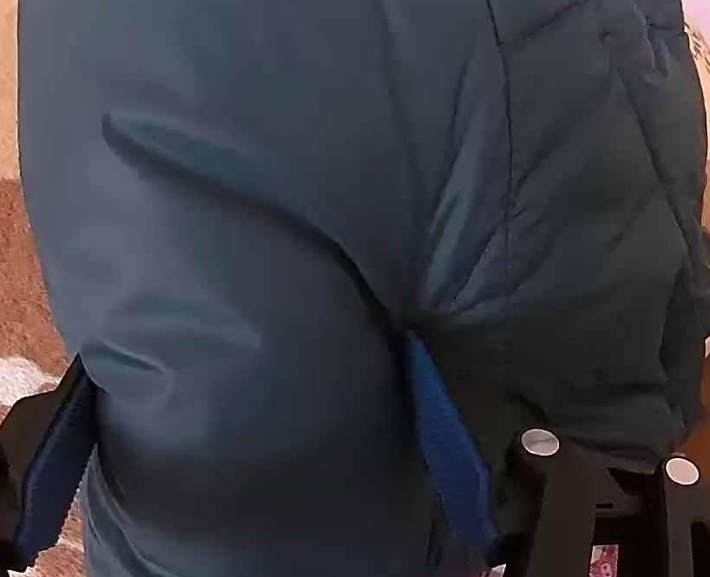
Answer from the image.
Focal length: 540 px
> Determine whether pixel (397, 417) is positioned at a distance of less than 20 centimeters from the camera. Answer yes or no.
yes
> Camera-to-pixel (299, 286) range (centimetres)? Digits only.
9.1
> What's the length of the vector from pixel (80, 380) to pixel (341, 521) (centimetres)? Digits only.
5.8
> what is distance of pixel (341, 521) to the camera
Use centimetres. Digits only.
9.9
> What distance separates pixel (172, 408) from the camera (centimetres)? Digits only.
8.8
